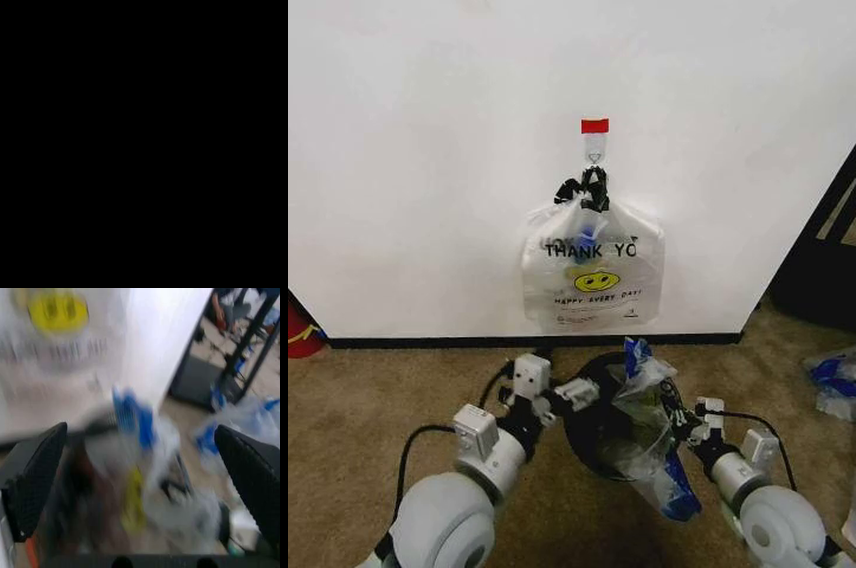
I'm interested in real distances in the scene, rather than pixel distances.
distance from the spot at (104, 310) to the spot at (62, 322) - 8.9 centimeters
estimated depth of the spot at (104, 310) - 38.1 centimeters
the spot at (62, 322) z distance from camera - 33.9 centimeters
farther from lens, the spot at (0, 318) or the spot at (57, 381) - The spot at (57, 381)
